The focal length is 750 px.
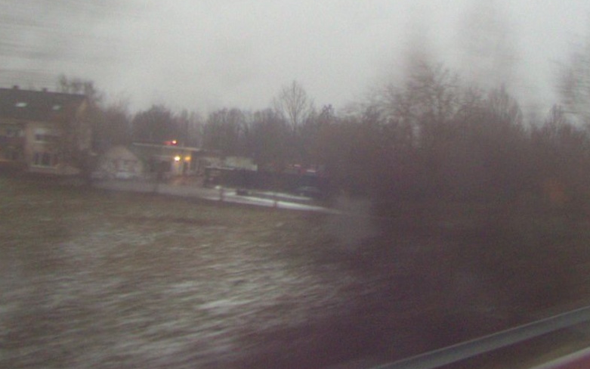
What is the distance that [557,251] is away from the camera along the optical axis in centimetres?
1120

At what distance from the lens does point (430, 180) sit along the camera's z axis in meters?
10.3

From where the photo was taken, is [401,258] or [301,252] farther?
[301,252]

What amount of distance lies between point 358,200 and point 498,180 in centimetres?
191

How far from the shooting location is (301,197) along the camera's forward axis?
11810 mm

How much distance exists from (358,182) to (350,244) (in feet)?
2.93

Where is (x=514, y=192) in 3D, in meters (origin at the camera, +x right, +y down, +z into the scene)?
(3.30, 0.11, 11.53)

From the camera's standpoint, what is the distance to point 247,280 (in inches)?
1218

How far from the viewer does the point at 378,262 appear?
33.6 ft

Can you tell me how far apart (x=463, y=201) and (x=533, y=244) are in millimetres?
1009

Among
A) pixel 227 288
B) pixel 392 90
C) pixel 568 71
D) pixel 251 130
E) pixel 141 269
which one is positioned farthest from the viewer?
pixel 251 130

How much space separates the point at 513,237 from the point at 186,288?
19.3 meters

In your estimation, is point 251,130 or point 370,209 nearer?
point 370,209

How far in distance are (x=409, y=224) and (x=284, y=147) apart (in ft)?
208

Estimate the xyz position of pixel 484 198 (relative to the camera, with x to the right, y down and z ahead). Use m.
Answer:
(2.52, 0.17, 10.16)

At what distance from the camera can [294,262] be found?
37.6ft

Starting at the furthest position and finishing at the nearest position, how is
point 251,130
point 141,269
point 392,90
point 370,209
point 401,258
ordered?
1. point 251,130
2. point 141,269
3. point 392,90
4. point 370,209
5. point 401,258

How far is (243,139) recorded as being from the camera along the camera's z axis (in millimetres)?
74238

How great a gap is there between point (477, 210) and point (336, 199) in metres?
1.84

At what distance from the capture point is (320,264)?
9.97 metres

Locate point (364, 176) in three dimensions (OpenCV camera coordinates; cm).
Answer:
(102, -11, 1118)

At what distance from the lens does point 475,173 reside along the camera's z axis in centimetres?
1090

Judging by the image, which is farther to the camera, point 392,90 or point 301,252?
point 392,90
